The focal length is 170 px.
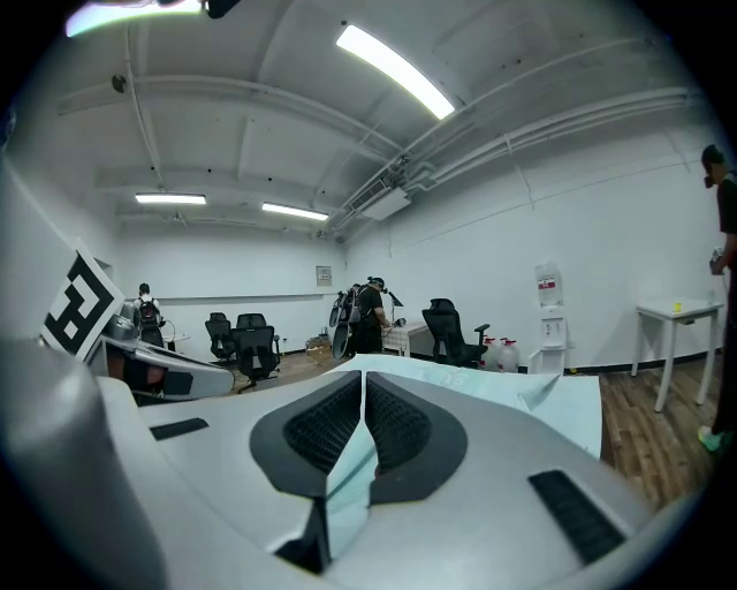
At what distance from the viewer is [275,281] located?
12.472 feet

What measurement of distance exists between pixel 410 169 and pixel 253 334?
314.9cm

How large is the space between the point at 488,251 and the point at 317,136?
2.860m

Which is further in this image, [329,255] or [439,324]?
[329,255]

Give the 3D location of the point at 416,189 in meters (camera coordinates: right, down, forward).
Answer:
(0.900, -1.748, 2.732)

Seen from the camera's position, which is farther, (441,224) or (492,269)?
(441,224)

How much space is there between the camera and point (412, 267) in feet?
10.174

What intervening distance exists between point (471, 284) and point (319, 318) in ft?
11.755

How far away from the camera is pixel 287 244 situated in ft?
13.162

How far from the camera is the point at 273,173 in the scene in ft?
8.045

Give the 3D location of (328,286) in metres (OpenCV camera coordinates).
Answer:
(-0.972, -0.086, 4.633)

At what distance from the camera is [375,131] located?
73.86 inches

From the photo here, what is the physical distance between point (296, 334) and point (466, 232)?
4.126 meters

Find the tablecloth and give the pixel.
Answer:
[352, 468]

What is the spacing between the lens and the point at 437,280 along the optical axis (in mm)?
2701

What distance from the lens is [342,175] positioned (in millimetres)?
2778

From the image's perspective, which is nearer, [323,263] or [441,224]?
[441,224]

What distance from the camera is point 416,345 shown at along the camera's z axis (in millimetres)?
2988
